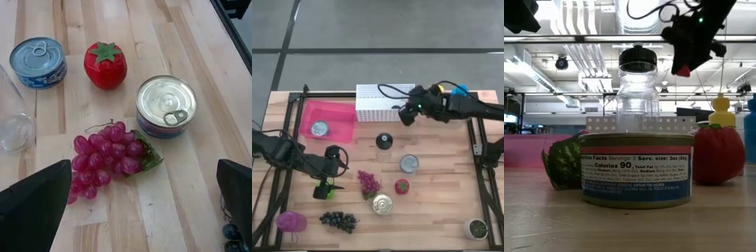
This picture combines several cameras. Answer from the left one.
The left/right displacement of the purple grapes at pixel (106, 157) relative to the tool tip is 3 centimeters to the left.
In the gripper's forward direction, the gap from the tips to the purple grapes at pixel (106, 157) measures 15 centimeters.
